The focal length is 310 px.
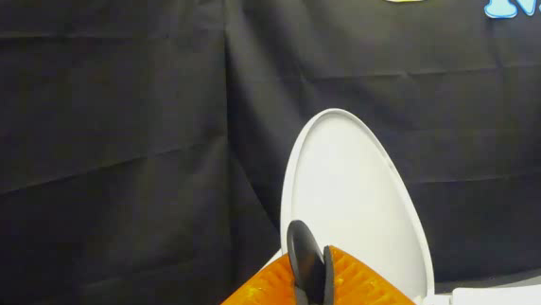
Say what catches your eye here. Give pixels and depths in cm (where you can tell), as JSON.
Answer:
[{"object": "black cloth wall", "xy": [87, 78], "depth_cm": 62.1}, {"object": "white toilet lid", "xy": [356, 201]}]

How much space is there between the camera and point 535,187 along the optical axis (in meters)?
0.732

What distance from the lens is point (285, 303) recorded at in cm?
10.1

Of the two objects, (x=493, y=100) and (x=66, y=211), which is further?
(x=493, y=100)

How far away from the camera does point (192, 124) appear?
89.3cm

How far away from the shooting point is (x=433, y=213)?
88.4 centimetres

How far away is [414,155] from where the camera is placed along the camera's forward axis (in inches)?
34.21

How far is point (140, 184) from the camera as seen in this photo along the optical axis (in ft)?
2.465

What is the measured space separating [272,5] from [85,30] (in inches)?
24.11

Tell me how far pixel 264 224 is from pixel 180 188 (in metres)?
0.409

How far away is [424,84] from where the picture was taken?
0.817 m

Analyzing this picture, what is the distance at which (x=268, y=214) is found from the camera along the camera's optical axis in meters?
1.139

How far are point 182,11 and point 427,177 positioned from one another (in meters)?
0.955

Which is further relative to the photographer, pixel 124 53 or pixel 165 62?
pixel 165 62

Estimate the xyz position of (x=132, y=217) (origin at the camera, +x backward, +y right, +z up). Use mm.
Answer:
(-727, -355, -195)

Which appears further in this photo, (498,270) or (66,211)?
(498,270)

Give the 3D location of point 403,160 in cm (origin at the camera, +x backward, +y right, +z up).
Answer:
(-88.5, 40.2, -3.5)

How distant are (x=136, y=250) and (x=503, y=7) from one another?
133.7 cm
